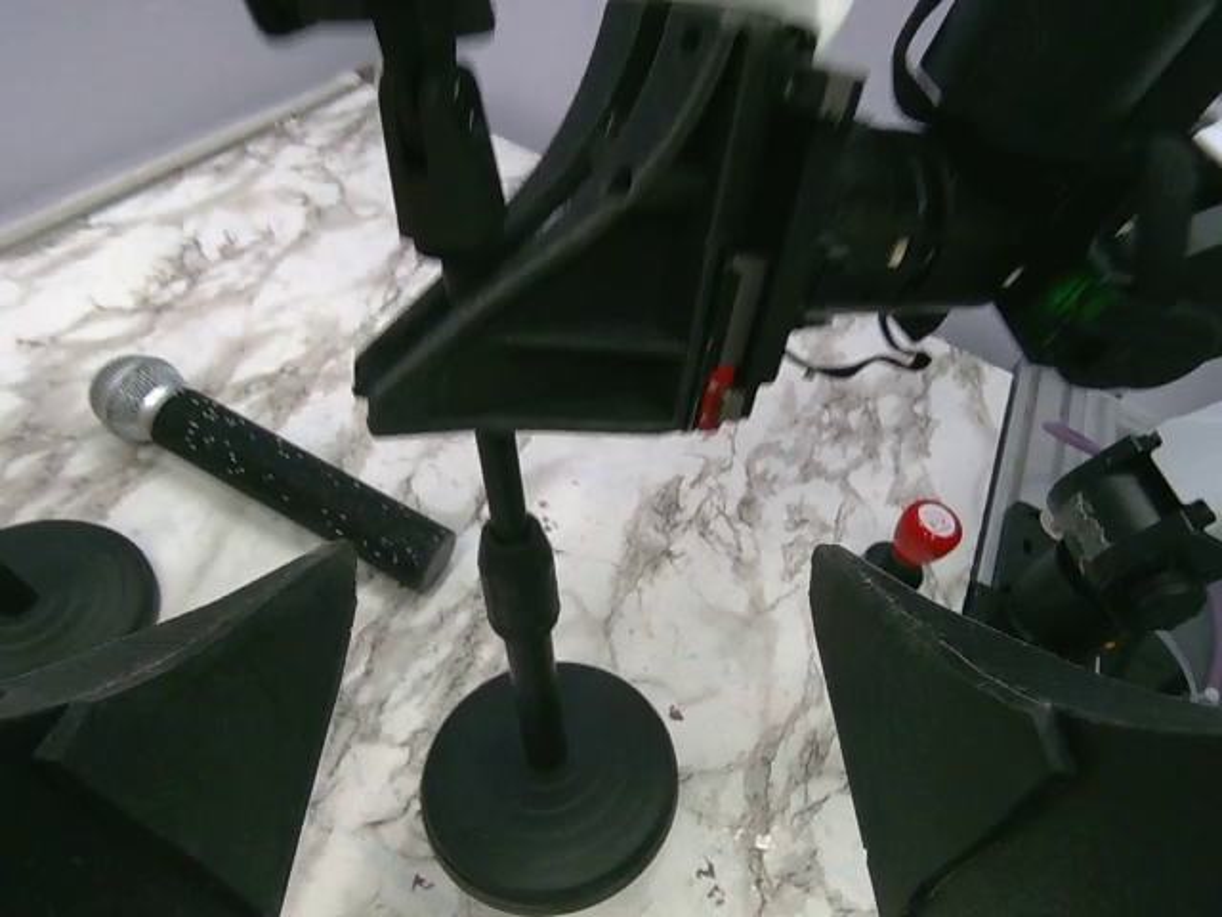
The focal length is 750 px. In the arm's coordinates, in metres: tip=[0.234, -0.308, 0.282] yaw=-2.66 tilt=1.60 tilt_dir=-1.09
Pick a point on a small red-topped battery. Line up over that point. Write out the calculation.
Small red-topped battery: pixel (925, 530)
Going straight down, the gripper lands at: (512, 853)
Error right in the picture ≈ 0.223 m
Error up in the picture ≈ 0.177 m
Picture right, in the arm's axes = (cos(yaw), sin(yaw)) = (cos(-2.66), sin(-2.66)) = (-0.886, -0.463)
Picture up, in the arm's axes = (-sin(yaw), cos(yaw)) = (0.463, -0.886)
Move = error right × picture right + error up × picture up = 0.223 × (-0.886, -0.463) + 0.177 × (0.463, -0.886) = (-0.116, -0.260) m
New position = tip + move = (0.234, -0.308) + (-0.116, -0.260) = (0.118, -0.568) m
Length of the move = √((-0.116)² + (-0.260)²) = 0.285 m
Lined up to begin with (within 0.02 m)? 0.285 ≥ 0.02, so no
